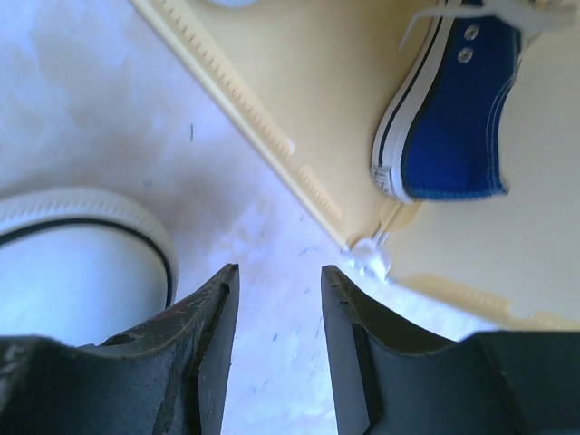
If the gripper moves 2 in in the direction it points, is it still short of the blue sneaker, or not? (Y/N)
Y

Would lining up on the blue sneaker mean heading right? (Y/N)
Y

